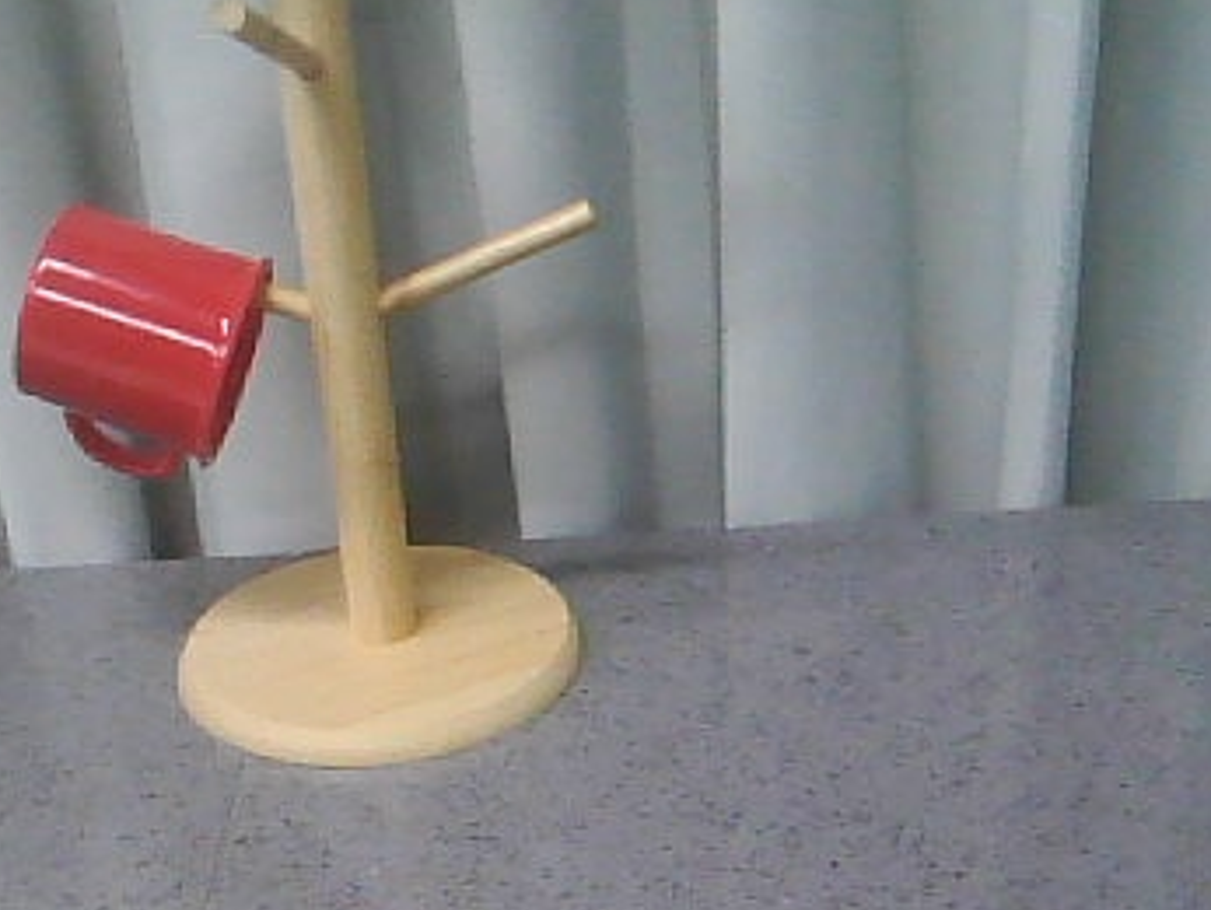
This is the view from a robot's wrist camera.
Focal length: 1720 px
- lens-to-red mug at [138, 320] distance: 546 mm
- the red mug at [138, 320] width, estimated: 72 mm
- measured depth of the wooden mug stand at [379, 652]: 632 mm
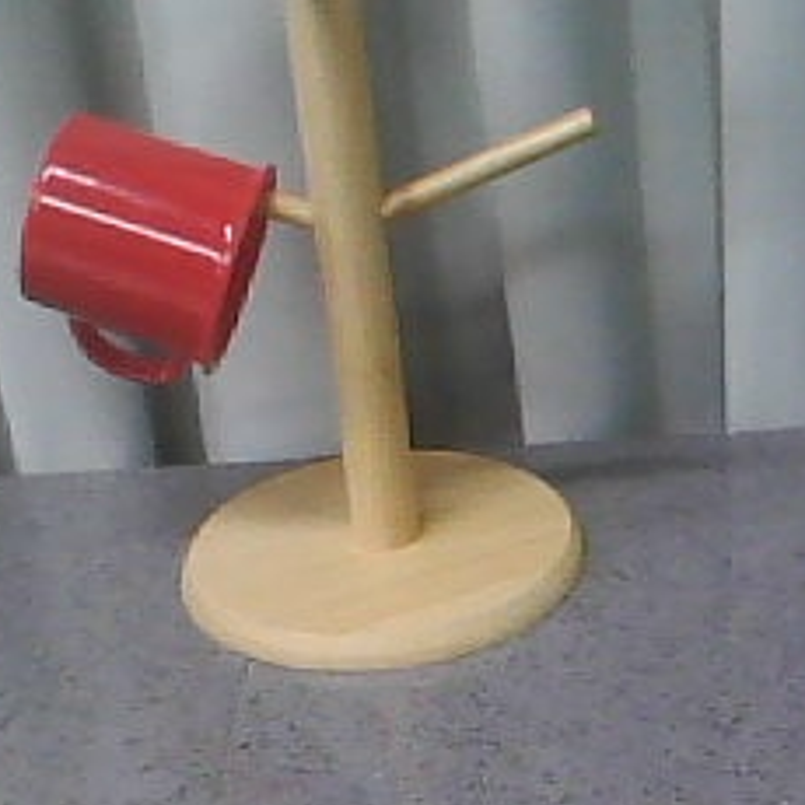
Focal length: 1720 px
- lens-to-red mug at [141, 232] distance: 550 mm
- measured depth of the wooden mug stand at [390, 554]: 636 mm
